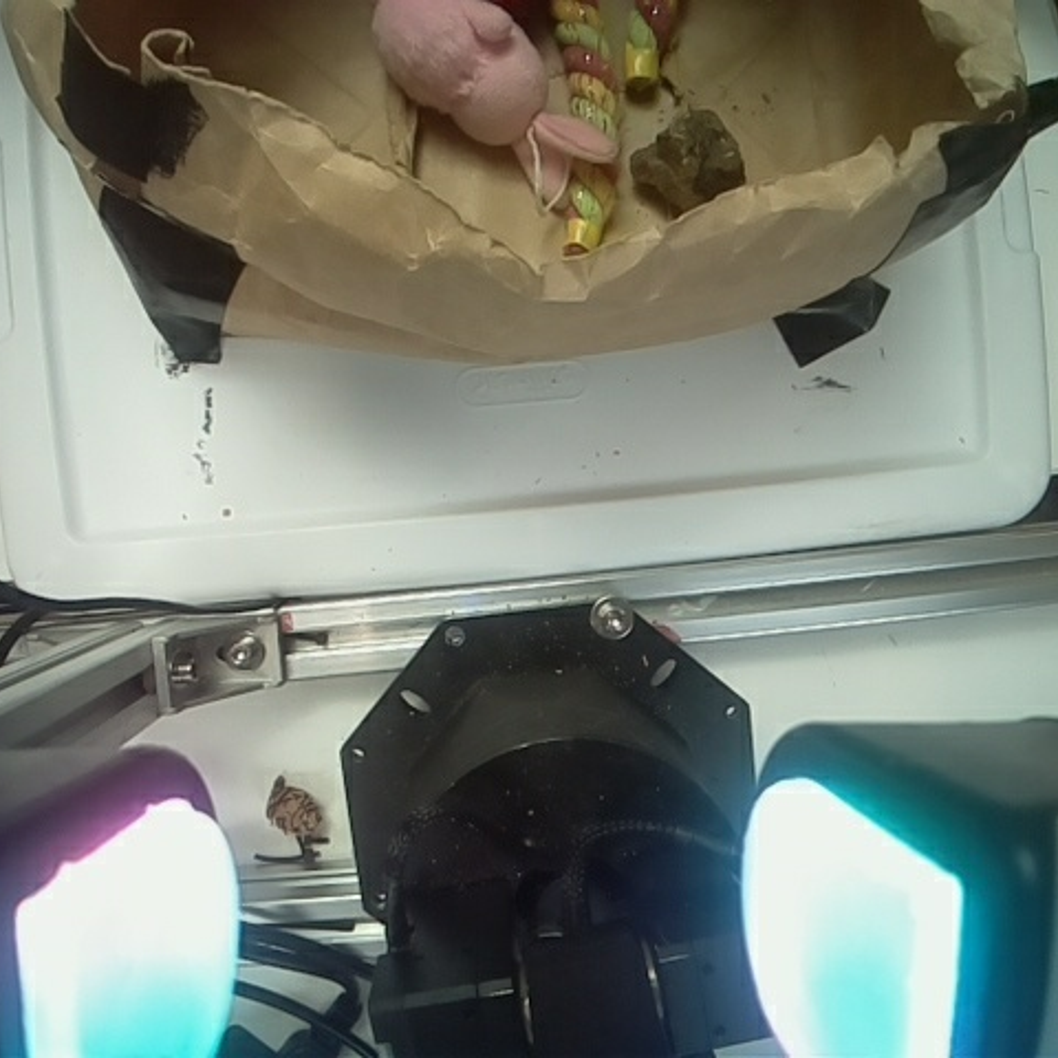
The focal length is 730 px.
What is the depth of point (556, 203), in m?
0.279
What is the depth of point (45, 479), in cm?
31.2
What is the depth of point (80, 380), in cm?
31.1
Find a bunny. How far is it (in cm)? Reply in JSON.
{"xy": [477, 67], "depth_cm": 24.3}
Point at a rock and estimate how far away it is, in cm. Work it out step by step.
Location: (693, 162)
Edges: (636, 186), (732, 138)
Apparent span = √((732 − 636)² + (186 − 138)²) = 107 px
Actual span ≈ 3.8 cm
Distance from the camera = focal length × actual span / apparent span = 730 × 3.8 / 107 = 25.9 cm
